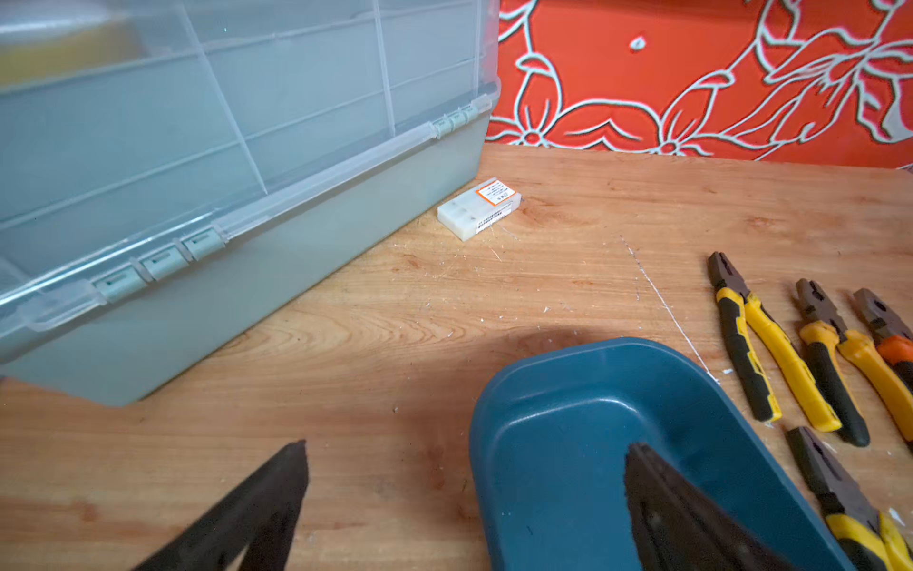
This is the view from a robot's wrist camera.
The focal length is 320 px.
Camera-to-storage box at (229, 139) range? 0.166 m
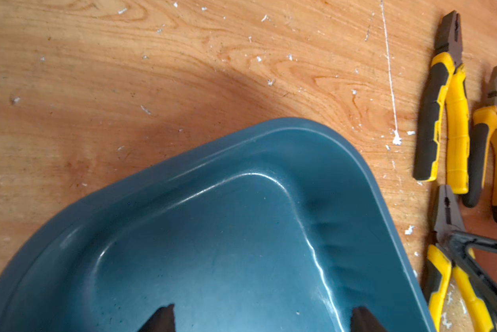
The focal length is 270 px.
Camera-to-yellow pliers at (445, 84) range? 0.251 m
